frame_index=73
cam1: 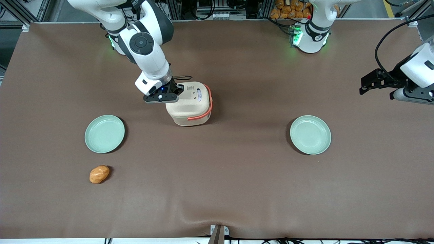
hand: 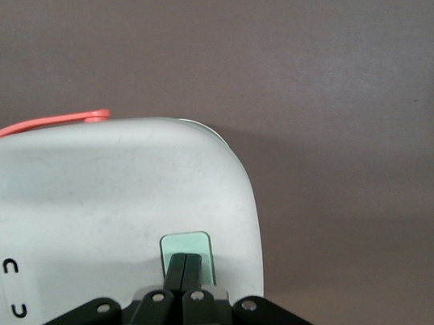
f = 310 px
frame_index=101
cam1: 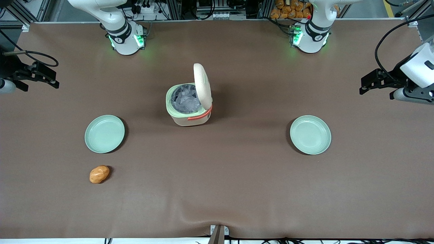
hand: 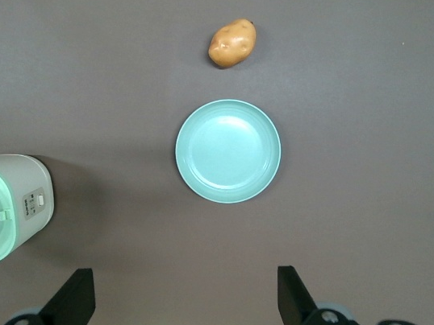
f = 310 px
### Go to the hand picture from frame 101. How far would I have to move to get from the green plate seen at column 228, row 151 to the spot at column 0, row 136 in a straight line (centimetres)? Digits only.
45.0

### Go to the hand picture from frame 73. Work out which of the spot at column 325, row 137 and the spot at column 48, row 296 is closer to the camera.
spot at column 48, row 296

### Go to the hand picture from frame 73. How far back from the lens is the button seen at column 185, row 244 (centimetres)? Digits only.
15.6

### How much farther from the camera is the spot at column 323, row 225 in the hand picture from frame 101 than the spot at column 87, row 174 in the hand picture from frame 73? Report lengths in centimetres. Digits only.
48.4

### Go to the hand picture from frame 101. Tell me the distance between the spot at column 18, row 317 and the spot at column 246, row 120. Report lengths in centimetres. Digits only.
52.2

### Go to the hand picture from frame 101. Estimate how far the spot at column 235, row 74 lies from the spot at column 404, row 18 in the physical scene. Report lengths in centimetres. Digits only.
33.0

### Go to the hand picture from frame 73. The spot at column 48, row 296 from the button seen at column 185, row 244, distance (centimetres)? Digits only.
7.8

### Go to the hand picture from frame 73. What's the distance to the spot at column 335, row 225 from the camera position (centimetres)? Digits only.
34.2

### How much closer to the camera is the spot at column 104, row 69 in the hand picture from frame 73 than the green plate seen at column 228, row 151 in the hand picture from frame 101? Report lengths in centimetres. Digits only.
27.9

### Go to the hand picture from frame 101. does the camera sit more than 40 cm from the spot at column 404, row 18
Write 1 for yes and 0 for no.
1

